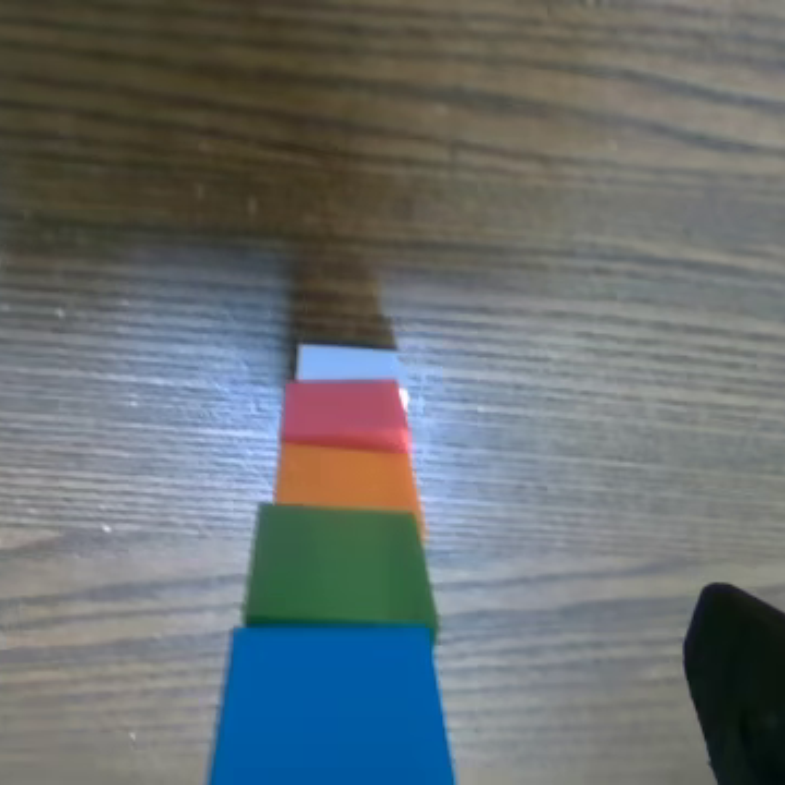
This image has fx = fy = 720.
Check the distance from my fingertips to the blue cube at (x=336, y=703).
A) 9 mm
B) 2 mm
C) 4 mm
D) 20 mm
D
